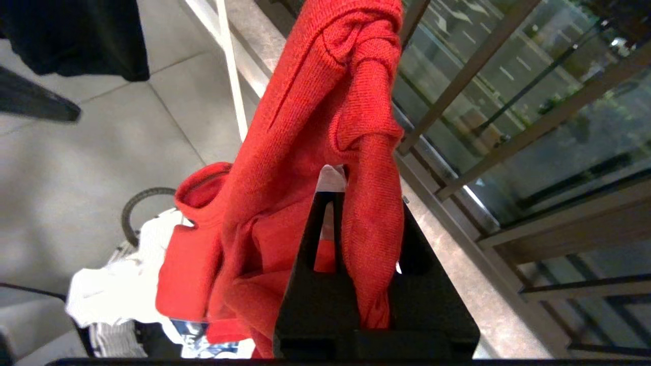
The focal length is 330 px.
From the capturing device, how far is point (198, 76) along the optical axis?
1127mm

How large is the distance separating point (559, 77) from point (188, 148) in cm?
94.9

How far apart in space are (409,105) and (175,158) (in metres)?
0.709

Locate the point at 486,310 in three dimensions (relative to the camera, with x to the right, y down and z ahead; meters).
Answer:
(0.339, 0.274, 0.700)

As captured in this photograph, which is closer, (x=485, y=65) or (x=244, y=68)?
(x=485, y=65)

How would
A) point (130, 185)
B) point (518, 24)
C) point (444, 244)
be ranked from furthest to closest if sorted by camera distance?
point (130, 185) → point (444, 244) → point (518, 24)

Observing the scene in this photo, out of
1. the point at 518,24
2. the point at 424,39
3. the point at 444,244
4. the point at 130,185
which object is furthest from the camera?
the point at 130,185

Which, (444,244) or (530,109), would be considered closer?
(530,109)

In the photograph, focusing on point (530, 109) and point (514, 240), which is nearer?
point (530, 109)

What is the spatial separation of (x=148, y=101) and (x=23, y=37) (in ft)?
2.282

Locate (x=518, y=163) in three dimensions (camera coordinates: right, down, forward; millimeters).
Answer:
(360, -37, 622)

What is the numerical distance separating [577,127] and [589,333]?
17.85 inches

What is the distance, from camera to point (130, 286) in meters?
0.533

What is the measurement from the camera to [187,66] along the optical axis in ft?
3.720

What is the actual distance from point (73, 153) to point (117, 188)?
175 millimetres

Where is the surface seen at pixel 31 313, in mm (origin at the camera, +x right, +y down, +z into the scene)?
(-536, 235, 581)

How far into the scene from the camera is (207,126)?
41.81 inches

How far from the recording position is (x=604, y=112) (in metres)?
0.454

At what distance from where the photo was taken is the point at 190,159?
3.310ft

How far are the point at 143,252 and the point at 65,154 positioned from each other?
61.8 centimetres

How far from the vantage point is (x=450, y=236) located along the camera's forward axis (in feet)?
2.460

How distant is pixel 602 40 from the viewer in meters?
0.391

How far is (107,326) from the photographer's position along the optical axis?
522 mm
